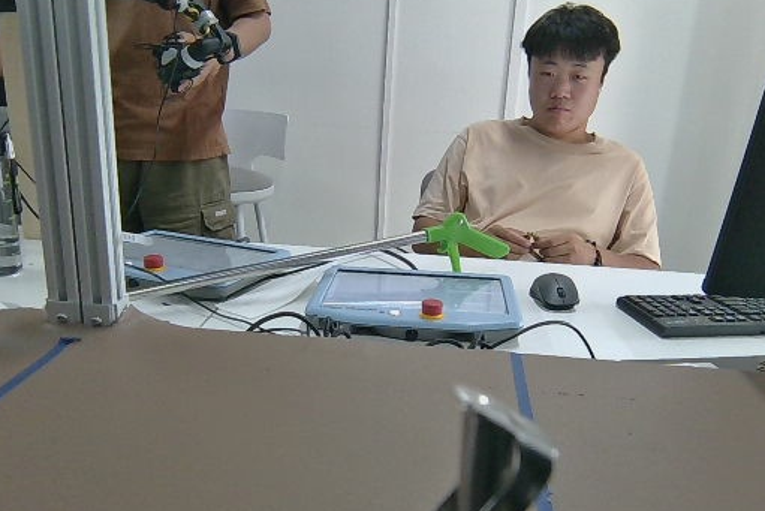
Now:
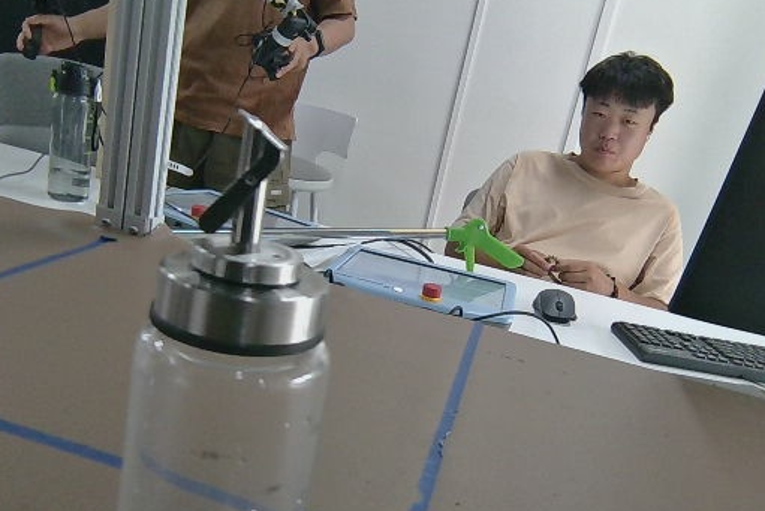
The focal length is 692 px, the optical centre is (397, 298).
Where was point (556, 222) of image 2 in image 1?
[523, 193]
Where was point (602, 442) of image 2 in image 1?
[717, 492]
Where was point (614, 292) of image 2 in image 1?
[597, 258]
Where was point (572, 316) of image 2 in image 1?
[576, 301]
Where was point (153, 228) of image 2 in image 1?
[120, 314]
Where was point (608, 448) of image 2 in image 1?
[728, 500]
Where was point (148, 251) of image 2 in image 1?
[121, 346]
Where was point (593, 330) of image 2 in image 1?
[600, 311]
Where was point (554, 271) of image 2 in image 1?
[535, 248]
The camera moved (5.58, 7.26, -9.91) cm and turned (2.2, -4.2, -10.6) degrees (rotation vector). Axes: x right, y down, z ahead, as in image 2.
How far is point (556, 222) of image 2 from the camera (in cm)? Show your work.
Match in image 1: (523, 193)
Lens distortion: small
With the camera's turn undone = (523, 193) rotated by (-2.2, 4.2, 10.6) degrees = (590, 248)
Parallax in x = 590 - 556 = 34 px
Pixels from centre = 590 - 397 = 193 px
Depth = (focal length * move right - pixels from centre * move ahead) / parallax = (692 * 5.58 - 193 * (-9.91)) / 34 = (3861.36 - (-1912.63)) / 34 = 5773.99 / 34 = 169.8 cm
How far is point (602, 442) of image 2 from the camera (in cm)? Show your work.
Match in image 1: (717, 492)
Lens distortion: small
With the camera's turn undone = (717, 492) rotated by (-2.2, 4.2, 10.6) degrees = (739, 592)
Parallax in y = 592 - 442 = 150 px
Pixels from centre = 592 - 298 = 294 px
Depth = (focal length * move down - pixels from centre * move ahead) / parallax = (692 * 7.26 - 294 * (-9.91)) / 150 = (5023.92 - (-2913.54)) / 150 = 7937.46 / 150 = 52.9 cm
